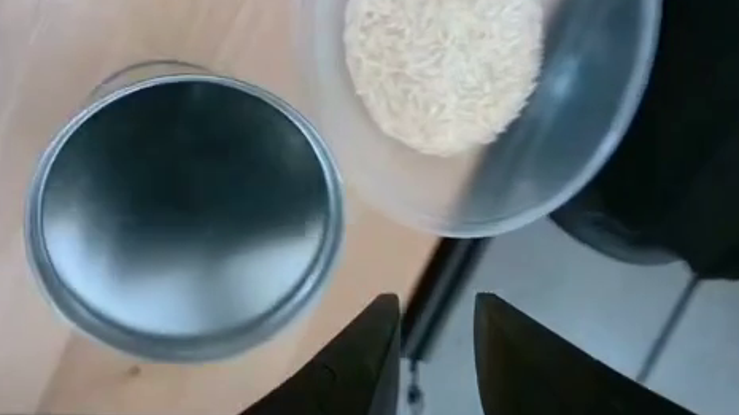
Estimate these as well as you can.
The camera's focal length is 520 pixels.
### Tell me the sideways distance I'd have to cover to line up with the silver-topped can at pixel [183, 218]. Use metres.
0.055 m left or so.

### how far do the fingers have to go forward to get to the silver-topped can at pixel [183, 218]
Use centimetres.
0.9 cm forward.

